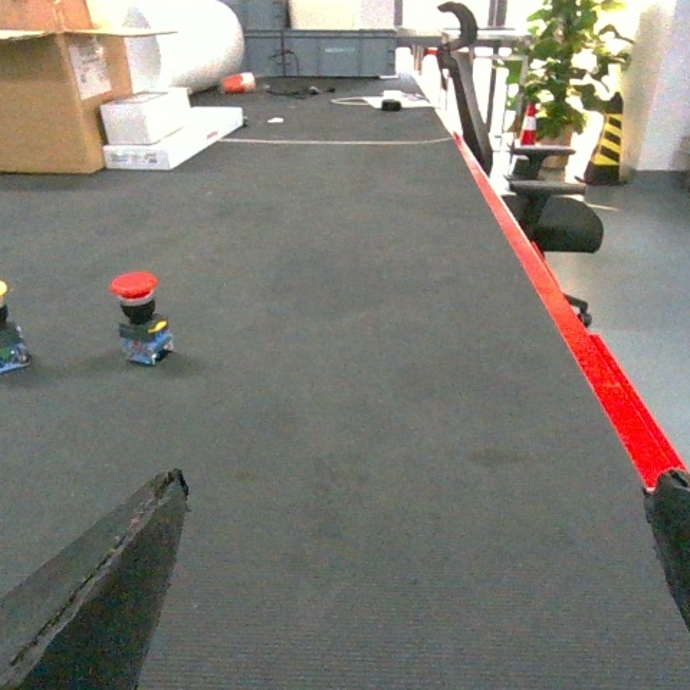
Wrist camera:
Measured along the approach axis, the fingertips are short of the red edge strip seen at (654, 456) by 0.26 m.
To be in line with the red edge strip seen at (654, 456), the fingertips should slide 0.20 m to the right.
